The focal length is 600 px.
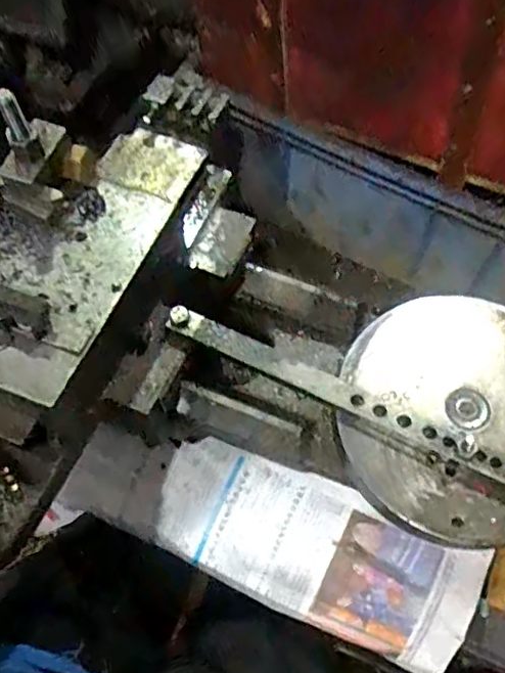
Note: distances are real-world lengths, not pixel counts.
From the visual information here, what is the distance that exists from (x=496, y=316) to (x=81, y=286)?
313 millimetres

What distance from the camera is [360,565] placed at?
485 millimetres

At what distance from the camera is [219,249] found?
50.7 centimetres

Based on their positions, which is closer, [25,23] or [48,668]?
[48,668]

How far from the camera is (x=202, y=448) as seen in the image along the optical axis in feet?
1.73

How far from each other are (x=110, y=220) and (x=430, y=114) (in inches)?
10.77

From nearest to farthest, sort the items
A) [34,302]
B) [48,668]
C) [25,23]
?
[34,302]
[48,668]
[25,23]

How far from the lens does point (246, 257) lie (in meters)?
0.51

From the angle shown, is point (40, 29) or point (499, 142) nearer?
point (499, 142)

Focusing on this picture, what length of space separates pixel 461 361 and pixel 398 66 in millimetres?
270

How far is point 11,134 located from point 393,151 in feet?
1.03

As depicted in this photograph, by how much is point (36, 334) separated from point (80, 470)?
184 millimetres

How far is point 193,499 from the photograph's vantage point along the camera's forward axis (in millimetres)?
519

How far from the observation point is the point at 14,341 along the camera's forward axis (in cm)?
40.1

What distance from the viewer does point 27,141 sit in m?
0.42

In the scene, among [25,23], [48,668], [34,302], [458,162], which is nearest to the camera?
[34,302]

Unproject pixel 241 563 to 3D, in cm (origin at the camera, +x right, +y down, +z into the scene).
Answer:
(-0.9, 19.7, 50.1)

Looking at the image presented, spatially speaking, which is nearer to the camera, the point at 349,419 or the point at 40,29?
the point at 349,419

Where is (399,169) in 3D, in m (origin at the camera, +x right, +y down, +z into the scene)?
(0.135, -0.149, 0.565)

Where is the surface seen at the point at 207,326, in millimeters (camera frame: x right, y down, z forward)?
(-34, -5, 455)

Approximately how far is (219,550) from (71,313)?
24.2cm

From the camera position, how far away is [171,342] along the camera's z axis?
0.46 meters

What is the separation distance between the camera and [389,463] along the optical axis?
41.5 centimetres
